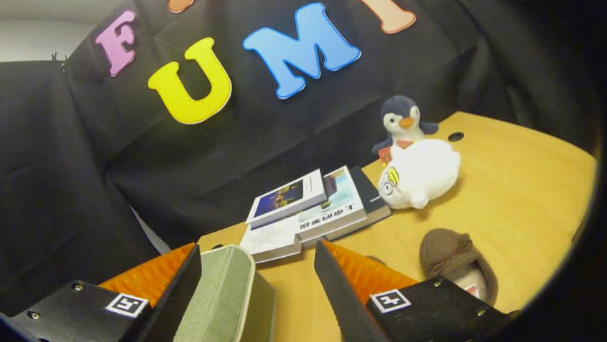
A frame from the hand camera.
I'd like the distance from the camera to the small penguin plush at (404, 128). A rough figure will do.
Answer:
21 inches
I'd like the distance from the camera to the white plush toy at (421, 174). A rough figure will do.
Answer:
18 inches
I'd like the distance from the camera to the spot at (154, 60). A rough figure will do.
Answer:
28 inches
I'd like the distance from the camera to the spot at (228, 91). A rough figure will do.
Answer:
30 inches
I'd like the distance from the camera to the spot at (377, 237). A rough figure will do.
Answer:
18 inches
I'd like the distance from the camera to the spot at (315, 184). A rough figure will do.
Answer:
25 inches
